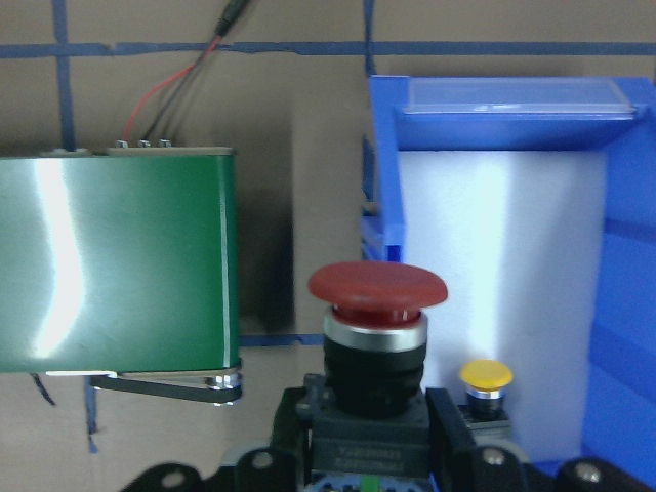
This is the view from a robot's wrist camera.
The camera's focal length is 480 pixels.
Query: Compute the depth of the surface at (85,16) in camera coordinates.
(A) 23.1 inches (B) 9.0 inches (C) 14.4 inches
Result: C
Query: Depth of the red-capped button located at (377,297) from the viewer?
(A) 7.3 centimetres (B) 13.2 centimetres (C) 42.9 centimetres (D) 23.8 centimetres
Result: B
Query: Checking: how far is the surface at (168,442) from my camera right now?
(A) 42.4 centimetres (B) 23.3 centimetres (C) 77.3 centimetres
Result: A
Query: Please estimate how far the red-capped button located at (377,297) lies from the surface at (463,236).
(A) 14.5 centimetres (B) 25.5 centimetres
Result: B
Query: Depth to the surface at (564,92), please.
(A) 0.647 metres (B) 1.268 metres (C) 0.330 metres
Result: C
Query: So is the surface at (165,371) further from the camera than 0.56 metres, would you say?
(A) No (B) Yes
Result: A
